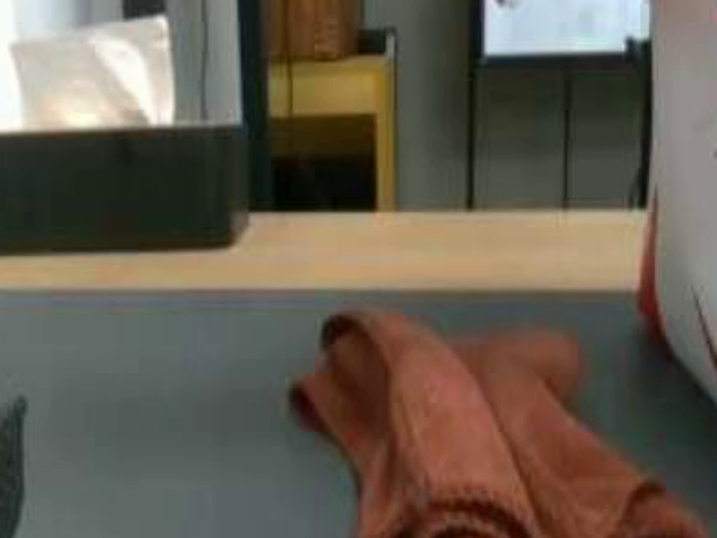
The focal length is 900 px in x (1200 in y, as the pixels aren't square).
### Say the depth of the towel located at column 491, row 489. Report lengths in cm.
27.0

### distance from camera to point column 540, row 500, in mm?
285

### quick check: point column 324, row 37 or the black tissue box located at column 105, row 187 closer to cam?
black tissue box located at column 105, row 187

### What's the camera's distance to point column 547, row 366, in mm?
387

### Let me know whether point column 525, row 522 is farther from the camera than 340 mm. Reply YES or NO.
NO.

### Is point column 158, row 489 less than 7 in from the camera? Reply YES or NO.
NO.

